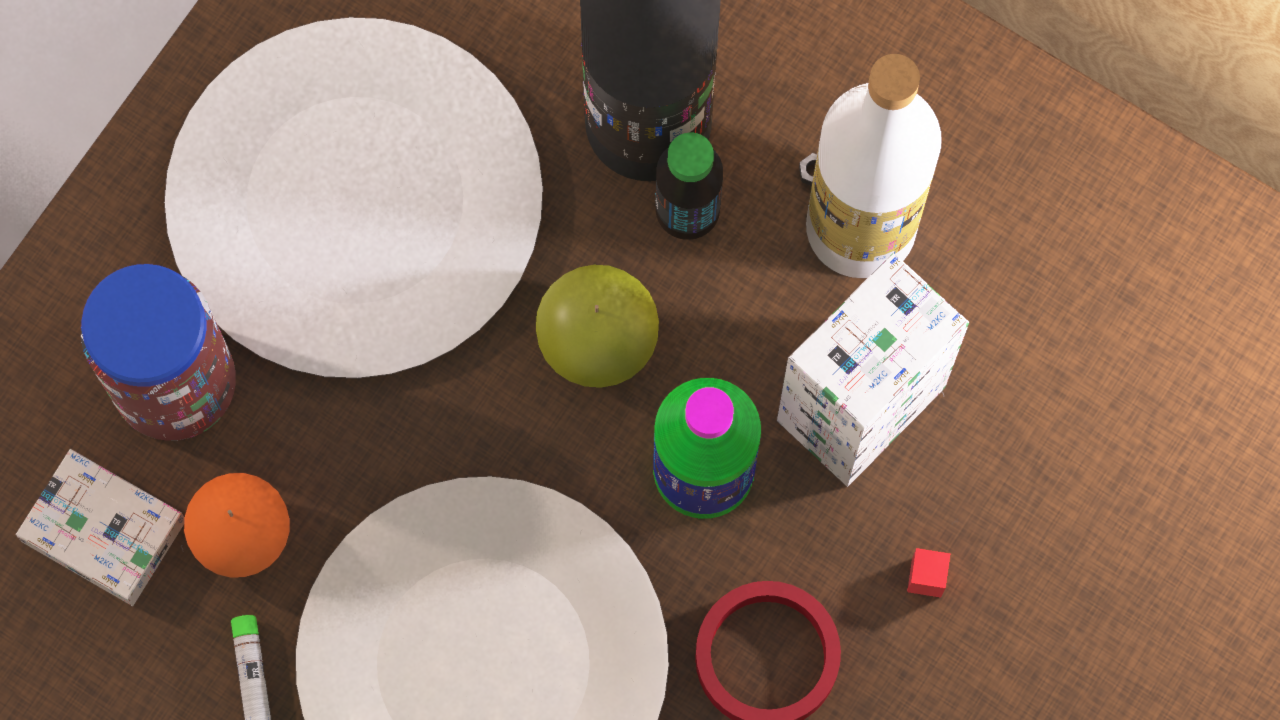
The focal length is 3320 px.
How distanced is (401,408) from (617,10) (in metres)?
0.355

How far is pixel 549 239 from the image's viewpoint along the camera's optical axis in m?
2.280

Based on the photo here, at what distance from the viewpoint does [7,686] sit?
220.0cm

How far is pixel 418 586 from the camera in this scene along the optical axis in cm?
221.4

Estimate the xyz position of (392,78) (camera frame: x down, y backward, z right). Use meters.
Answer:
(-0.195, -2.300, -0.171)

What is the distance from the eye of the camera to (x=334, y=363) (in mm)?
2244

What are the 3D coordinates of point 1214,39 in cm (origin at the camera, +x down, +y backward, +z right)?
(-22.3, -230.8, 39.9)

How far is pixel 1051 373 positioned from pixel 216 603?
1.916 ft

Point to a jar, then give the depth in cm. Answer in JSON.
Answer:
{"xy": [158, 352], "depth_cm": 210.1}

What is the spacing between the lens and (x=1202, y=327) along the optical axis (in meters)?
2.265

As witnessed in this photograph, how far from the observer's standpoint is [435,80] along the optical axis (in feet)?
7.539

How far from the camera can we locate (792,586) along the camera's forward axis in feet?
7.199

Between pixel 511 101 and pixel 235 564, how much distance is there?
377mm

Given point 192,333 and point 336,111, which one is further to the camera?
point 336,111

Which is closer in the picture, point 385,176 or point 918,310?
point 918,310

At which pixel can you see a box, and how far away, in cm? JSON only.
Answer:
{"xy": [870, 369], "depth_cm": 208.4}

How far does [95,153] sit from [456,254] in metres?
0.262

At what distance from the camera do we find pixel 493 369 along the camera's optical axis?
7.403 ft
